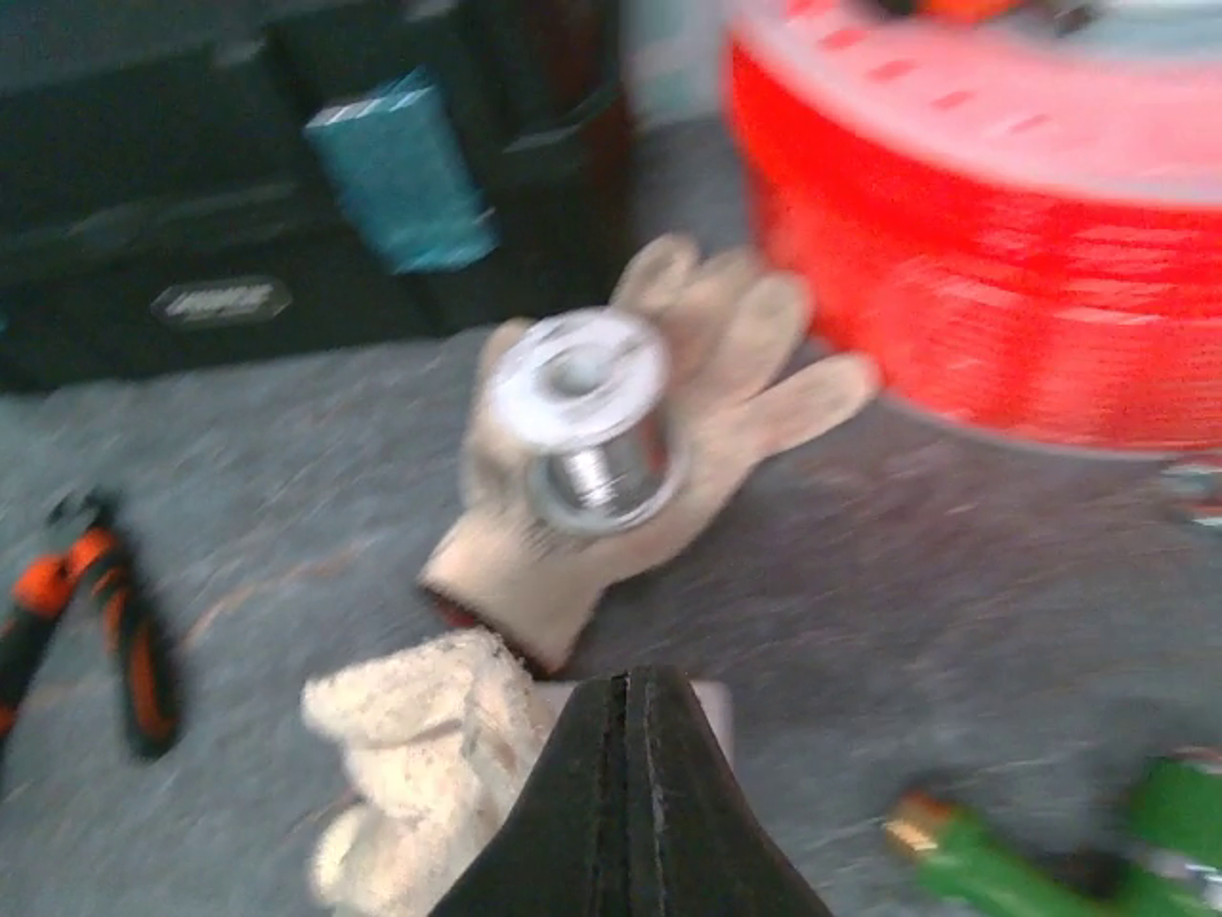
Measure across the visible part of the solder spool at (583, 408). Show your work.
Real span ~ 8.6 cm
Endpoints: (568, 314), (605, 534)
Span in the image = sqrt((605 - 568)**2 + (534 - 314)**2) = 223 px
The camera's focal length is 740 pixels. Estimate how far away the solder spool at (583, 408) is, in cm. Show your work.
Depth = focal length * real span / span in the image = 740 * 8.6 / 223 = 28.5 cm
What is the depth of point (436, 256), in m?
0.304
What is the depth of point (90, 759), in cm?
29.8
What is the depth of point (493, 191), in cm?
27.9
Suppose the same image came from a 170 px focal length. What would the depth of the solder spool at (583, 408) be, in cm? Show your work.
Depth = focal length * real span / span in the image = 170 * 8.6 / 223 = 6.6 cm
